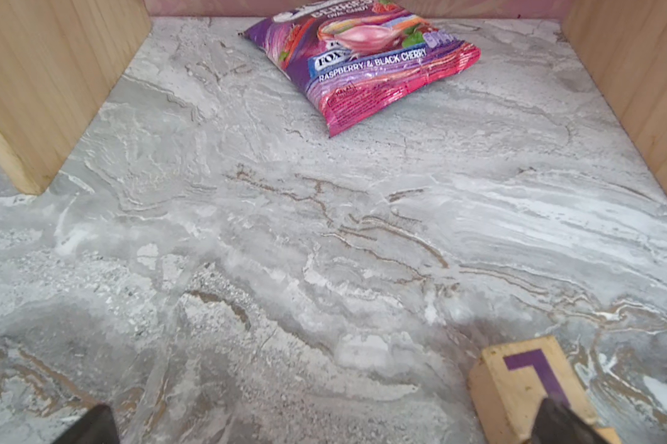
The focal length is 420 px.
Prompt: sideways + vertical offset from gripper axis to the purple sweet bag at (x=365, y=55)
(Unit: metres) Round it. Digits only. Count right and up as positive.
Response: 0.03, 0.03

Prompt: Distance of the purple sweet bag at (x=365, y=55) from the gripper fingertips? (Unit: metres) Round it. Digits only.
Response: 0.23

